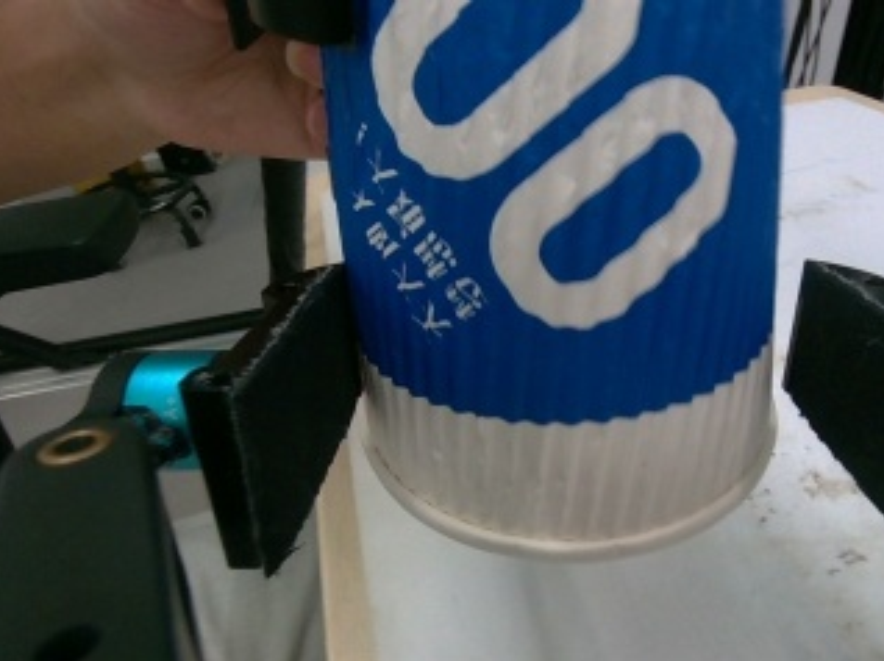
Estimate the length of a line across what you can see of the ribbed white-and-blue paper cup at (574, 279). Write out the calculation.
True size ~ 6.2 cm
Opposite edges: (351, 279), (771, 279)
Apparent size = 771 - 351 = 420 px
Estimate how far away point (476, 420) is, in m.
0.087
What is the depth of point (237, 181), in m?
2.356
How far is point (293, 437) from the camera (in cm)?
8.2
